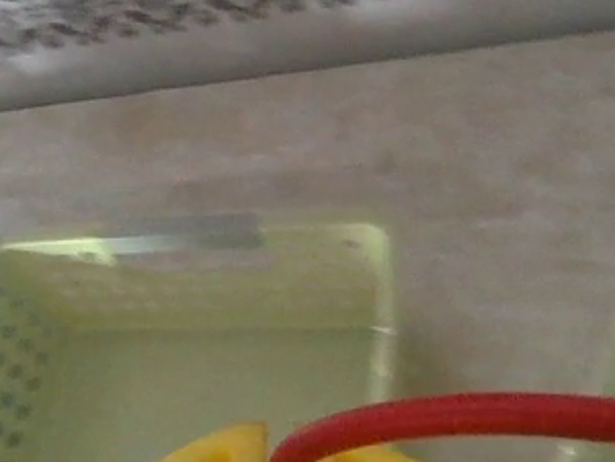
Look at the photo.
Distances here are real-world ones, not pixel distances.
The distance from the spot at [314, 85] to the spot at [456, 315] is 8 inches.
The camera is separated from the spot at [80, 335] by 18 inches.
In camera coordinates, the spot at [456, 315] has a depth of 16 inches.
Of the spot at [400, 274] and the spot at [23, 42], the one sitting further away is the spot at [23, 42].
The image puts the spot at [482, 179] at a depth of 18 inches.
